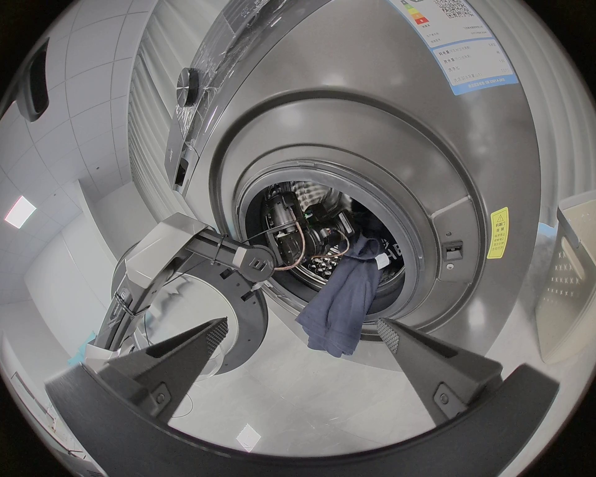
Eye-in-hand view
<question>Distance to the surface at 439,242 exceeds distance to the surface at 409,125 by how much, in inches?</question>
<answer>1.6</answer>
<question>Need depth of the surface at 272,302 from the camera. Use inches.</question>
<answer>18.0</answer>
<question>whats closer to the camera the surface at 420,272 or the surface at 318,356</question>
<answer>surface at 420,272</answer>
